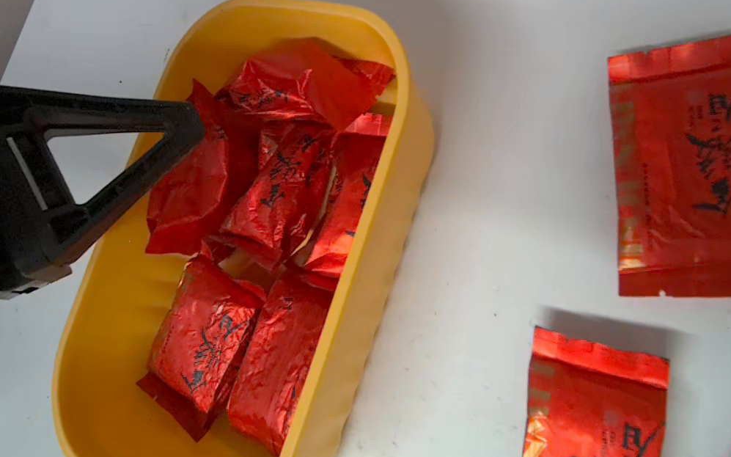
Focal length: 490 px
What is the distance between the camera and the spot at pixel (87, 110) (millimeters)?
194 mm
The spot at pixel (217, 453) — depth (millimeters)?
271 mm
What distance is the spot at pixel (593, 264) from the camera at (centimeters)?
22.1 cm
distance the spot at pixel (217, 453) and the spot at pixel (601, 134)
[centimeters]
24.8 cm
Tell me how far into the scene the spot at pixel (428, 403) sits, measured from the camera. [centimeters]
24.7 cm
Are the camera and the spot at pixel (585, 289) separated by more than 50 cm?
no
